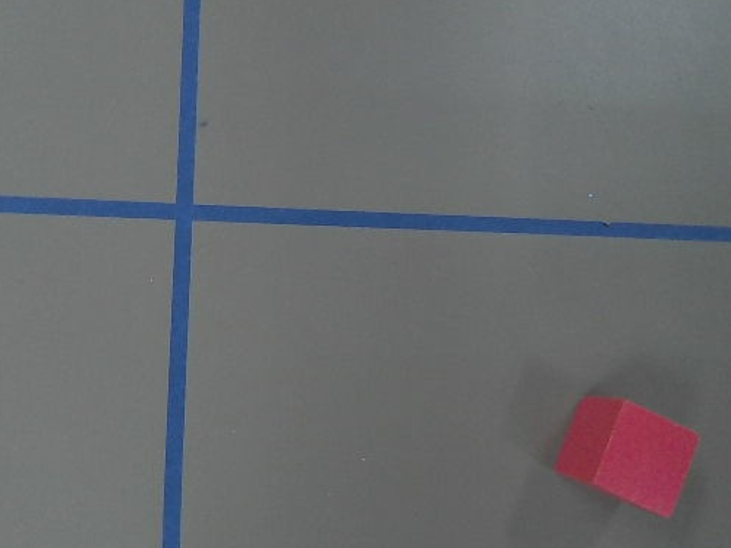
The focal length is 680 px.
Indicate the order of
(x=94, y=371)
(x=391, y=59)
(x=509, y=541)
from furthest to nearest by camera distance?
(x=391, y=59) > (x=509, y=541) > (x=94, y=371)

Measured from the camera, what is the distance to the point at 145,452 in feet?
1.28

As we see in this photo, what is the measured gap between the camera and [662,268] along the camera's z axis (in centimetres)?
45.5

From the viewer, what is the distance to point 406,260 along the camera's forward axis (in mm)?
429

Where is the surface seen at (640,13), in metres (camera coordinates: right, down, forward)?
(0.186, -0.176, 0.477)

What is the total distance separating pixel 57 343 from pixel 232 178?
14.3 centimetres

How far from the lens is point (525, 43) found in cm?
46.1

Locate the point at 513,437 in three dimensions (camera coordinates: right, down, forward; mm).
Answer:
(92, 102, 426)

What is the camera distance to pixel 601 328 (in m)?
0.44

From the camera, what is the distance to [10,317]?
1.270 ft

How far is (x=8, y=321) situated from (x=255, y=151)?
178 millimetres

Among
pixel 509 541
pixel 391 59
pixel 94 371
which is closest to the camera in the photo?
pixel 94 371

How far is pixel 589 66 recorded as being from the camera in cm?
46.6

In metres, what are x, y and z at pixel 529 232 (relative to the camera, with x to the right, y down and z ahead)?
(0.105, -0.027, 0.444)

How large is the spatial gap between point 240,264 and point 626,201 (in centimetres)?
25.4

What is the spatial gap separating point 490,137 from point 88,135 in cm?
25.1

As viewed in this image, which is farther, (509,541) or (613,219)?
(613,219)

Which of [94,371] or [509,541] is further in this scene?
[509,541]

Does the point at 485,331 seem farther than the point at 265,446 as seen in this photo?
Yes

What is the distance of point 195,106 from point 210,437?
7.98 inches

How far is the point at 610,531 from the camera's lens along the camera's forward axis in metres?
0.43

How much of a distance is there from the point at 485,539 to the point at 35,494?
26.8 cm

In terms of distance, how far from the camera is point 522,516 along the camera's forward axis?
420 mm
